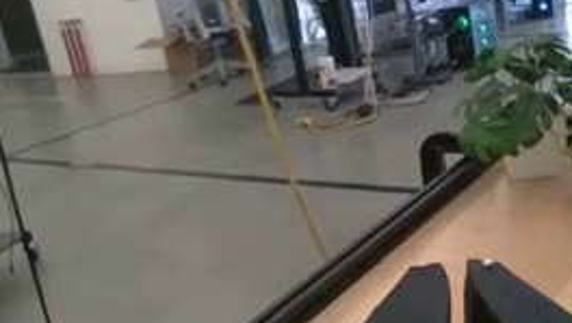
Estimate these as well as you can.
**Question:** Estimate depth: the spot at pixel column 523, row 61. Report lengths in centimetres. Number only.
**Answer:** 66.1

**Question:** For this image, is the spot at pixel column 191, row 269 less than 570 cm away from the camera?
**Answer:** yes

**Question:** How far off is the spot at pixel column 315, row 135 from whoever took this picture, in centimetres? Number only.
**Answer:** 367.6

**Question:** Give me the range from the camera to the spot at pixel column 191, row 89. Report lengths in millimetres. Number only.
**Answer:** 5301

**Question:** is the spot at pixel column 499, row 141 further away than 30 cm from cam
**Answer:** yes

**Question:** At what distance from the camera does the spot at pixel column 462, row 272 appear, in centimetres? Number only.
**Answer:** 52.6

